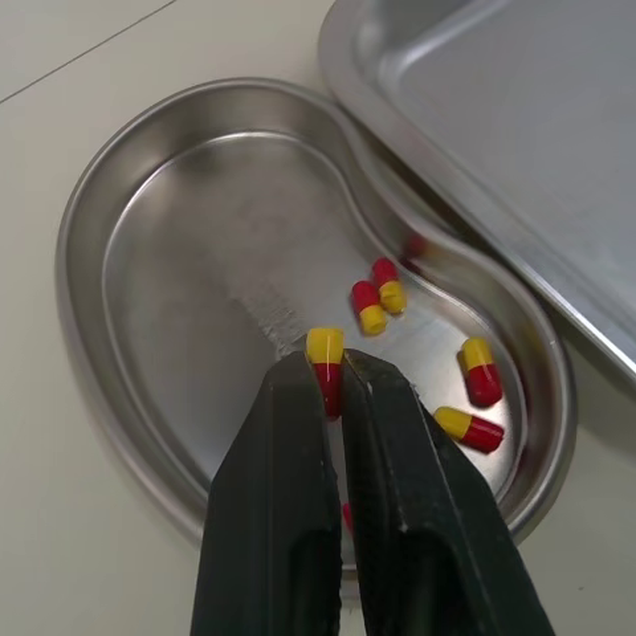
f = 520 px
To wedge a folded napkin into the gap between the small red-and-yellow capsule near [363, 294] and the red-yellow capsule near [484, 384], which side of the small red-and-yellow capsule near [363, 294] should it go against, from the camera's view: right or left?

Right

Suppose a bug flipped the camera feed horizontally. Would the small red-and-yellow capsule near [363, 294] then show up to the right or left of the red-yellow capsule near [484, 384]?

Right

